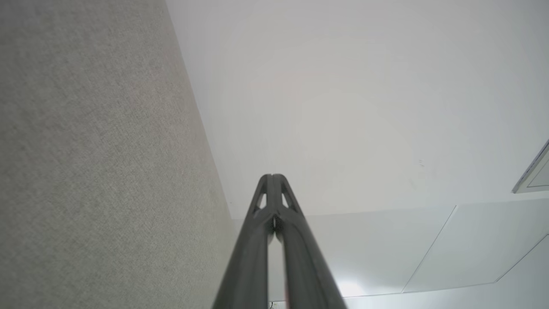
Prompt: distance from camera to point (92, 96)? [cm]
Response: 15.8

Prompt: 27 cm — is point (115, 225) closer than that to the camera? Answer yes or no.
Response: yes

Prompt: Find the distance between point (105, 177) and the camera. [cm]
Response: 16.6

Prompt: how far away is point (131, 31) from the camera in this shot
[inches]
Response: 8.1

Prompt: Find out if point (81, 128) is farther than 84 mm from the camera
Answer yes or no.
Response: yes

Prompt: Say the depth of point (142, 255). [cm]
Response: 19.6

